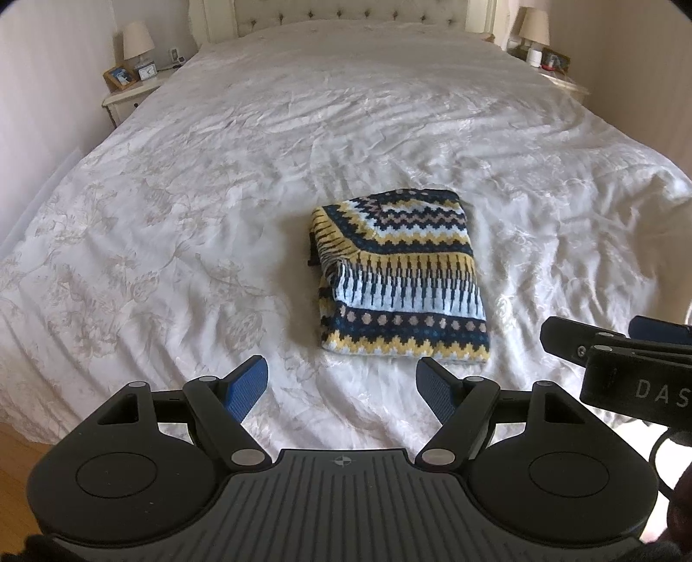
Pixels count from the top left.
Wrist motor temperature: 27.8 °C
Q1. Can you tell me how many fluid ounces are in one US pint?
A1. There are 16 US fluid ounces in one US pint.

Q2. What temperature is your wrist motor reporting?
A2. 27.8 °C

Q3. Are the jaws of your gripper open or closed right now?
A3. Open

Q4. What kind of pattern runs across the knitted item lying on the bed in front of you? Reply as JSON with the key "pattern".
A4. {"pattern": "zigzag bands"}

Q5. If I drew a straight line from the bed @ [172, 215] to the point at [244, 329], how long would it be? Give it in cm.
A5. about 26.9 cm

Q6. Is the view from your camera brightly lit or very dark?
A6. Brightly lit

